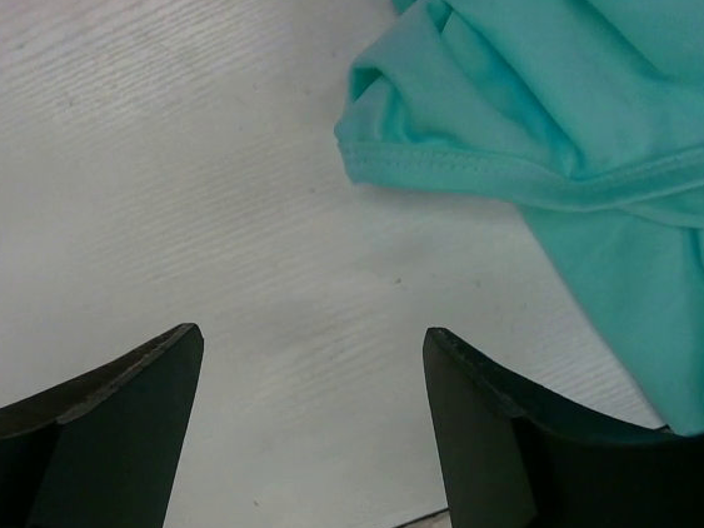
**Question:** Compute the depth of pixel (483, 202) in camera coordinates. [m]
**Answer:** 0.21

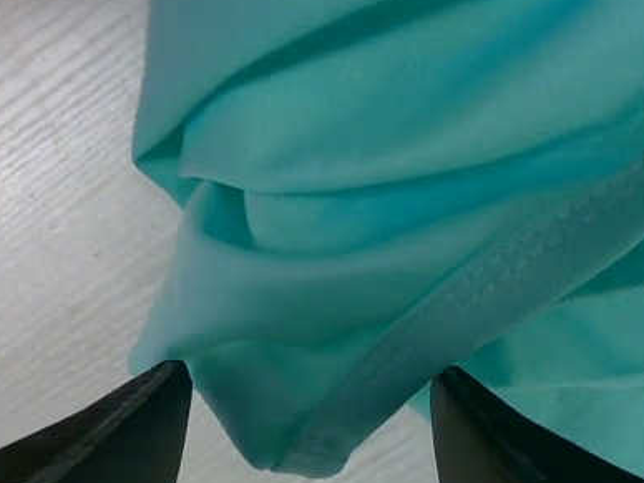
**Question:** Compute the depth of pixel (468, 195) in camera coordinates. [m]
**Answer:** 0.13

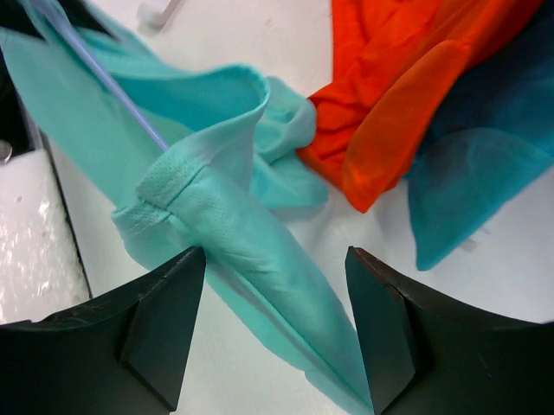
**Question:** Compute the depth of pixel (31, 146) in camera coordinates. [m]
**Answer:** 0.42

